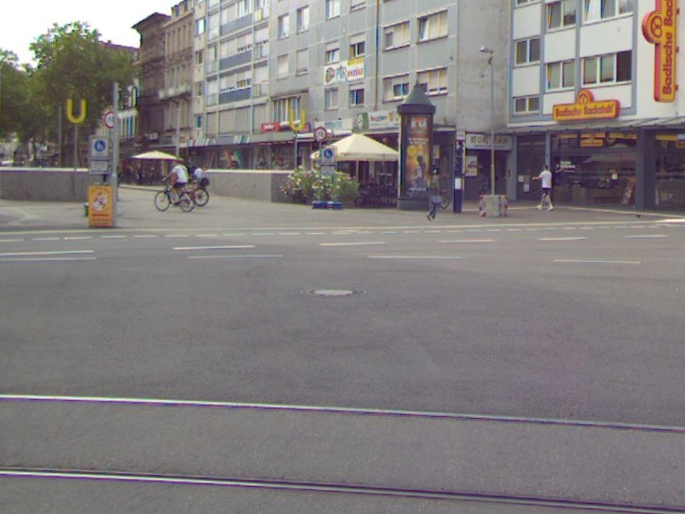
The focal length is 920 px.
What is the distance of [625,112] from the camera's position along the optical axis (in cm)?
3593

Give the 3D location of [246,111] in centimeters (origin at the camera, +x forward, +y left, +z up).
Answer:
(7321, 746, 1114)

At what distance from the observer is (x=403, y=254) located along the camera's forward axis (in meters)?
13.7

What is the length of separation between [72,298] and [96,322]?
1.33 metres

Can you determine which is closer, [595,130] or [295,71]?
[595,130]

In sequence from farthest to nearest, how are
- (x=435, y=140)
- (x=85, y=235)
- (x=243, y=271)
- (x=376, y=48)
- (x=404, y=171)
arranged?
(x=376, y=48) > (x=435, y=140) > (x=404, y=171) > (x=85, y=235) > (x=243, y=271)

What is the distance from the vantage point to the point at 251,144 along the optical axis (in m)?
73.3

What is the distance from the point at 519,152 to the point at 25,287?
3889 centimetres

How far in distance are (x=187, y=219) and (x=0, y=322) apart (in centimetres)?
1446

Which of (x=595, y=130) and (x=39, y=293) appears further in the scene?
(x=595, y=130)

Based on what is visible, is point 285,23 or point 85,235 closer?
point 85,235

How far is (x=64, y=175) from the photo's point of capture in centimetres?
4327

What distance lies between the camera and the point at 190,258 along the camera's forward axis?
13097mm

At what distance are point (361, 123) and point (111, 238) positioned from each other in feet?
118

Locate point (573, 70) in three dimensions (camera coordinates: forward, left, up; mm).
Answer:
(40855, -10657, 8199)

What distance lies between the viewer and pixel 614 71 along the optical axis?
3866 centimetres

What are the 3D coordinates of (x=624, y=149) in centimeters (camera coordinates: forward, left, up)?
(4532, -1439, 520)

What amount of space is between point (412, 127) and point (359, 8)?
17922 millimetres

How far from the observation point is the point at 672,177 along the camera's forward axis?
43.6 m

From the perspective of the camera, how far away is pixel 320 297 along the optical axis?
971 centimetres

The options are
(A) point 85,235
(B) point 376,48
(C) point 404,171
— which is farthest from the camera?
(B) point 376,48

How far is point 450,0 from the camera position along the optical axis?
4484cm

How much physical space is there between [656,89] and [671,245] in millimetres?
20363
